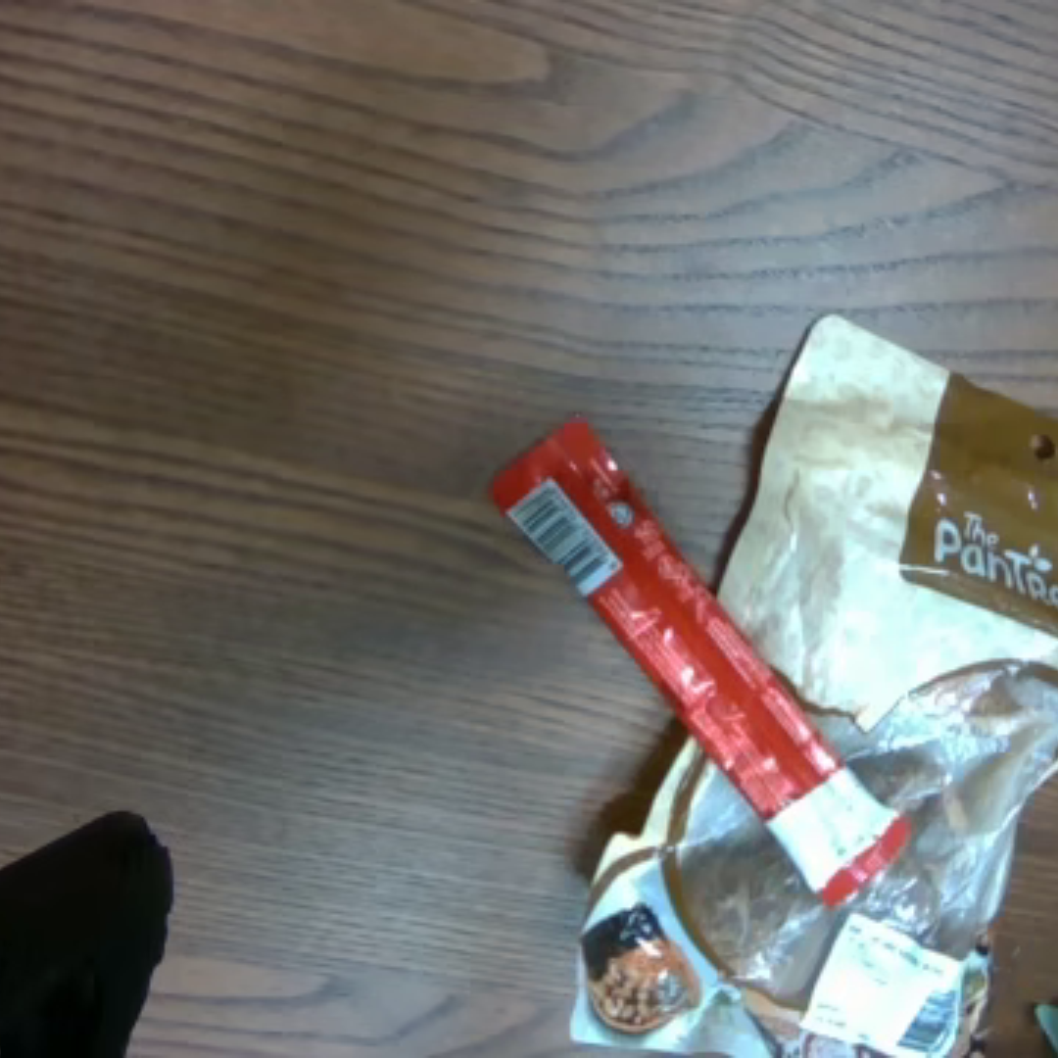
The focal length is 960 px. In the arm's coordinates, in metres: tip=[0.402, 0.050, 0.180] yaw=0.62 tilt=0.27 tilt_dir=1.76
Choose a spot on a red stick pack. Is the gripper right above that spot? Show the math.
Red stick pack: pixel (571, 501)
Going straight down, the gripper lands at: (587, 521)
Gap right in the image ≈ -0.004 m
Gap up in the image ≈ 0.005 m
Image right, in the arm's axes = (cos(yaw), sin(yaw)) = (cos(0.62), sin(0.62)) = (0.814, 0.581)
Image up, in the arm's axes = (-sin(yaw), cos(yaw)) = (-0.581, 0.814)
Move = gap right × image right + gap up × image up = -0.004 × (0.814, 0.581) + 0.005 × (-0.581, 0.814) = (-0.006, 0.002) m
Goal = tip + move = (0.402, 0.050) + (-0.006, 0.002) = (0.396, 0.052) m
Distance to move = √((-0.006)² + 0.002²) = 0.006 m
Lined up (within 0.02 m)? 0.006 < 0.02, so yes
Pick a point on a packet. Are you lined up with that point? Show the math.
Packet: pixel (983, 571)
Going straight down, the gripper lands at: (587, 521)
Gap right in the image ≈ 0.108 m
Gap up in the image ≈ -0.012 m
Image right, in the arm's axes = (cos(yaw), sin(yaw)) = (cos(0.62), sin(0.62)) = (0.814, 0.581)
Image up, in the arm's axes = (-sin(yaw), cos(yaw)) = (-0.581, 0.814)
Move = gap right × image right + gap up × image up = 0.108 × (0.814, 0.581) + (-0.012) × (-0.581, 0.814) = (0.095, 0.053) m
Goal = tip + move = (0.402, 0.050) + (0.095, 0.053) = (0.497, 0.103) m
Distance to move = √(0.095² + 0.053²) = 0.109 m
Lined up (within 0.02 m)? 0.109 ≥ 0.02, so no
